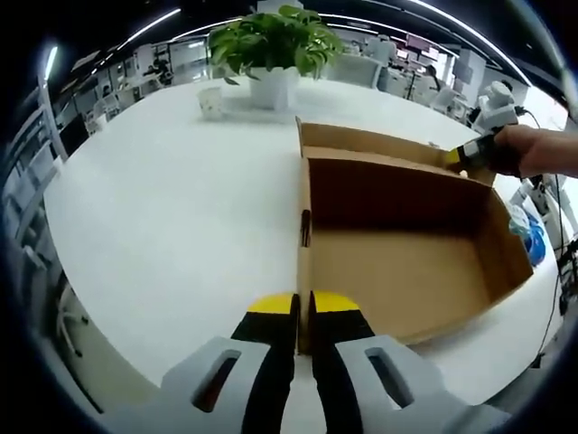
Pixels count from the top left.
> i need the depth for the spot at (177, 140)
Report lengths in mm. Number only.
374
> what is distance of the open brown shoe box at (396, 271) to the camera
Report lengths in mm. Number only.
182
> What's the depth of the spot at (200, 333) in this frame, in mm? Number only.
139
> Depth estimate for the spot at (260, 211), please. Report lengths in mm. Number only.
241
